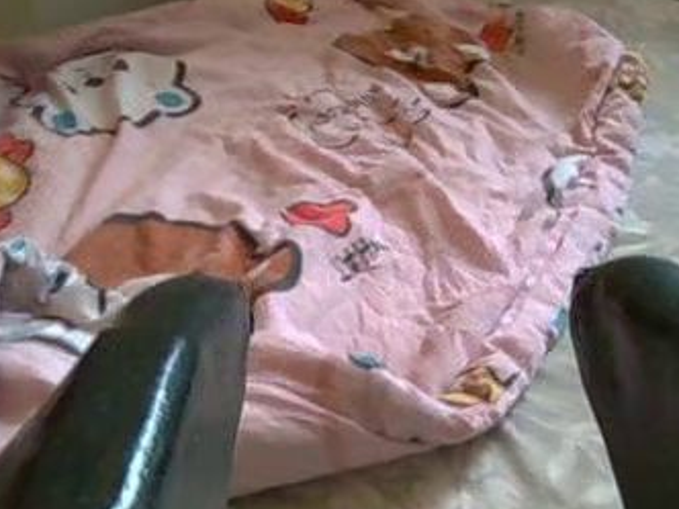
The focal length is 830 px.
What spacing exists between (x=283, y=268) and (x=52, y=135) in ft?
1.010

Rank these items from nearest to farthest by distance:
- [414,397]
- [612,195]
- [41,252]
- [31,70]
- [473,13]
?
[414,397], [41,252], [612,195], [31,70], [473,13]

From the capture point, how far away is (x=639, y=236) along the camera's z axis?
789 mm

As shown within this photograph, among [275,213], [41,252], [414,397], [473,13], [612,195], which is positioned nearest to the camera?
[414,397]

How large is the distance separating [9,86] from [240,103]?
0.251 m

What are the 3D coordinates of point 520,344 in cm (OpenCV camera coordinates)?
(13.6, 6.8, 61.2)

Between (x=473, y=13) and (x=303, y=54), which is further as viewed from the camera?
(x=473, y=13)

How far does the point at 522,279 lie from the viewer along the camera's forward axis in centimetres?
68.1

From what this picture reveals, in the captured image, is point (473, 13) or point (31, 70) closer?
point (31, 70)

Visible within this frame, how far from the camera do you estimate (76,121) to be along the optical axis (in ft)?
2.742

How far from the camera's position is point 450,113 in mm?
935

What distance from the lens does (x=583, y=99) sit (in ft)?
3.112

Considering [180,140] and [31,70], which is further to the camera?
[31,70]

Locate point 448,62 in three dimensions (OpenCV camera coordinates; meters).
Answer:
(0.135, -0.237, 1.033)

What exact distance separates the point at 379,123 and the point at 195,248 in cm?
29.8

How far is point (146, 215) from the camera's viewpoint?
2.350 ft

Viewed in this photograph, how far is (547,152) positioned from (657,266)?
0.814 meters

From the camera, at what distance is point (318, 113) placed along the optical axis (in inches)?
35.51

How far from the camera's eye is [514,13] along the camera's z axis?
3.699 feet

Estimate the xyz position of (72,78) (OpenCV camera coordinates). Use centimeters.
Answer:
(-28.5, -18.6, 90.8)

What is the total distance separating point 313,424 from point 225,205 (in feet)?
0.976

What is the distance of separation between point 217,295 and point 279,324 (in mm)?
483

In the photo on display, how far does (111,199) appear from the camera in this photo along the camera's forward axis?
0.738 meters
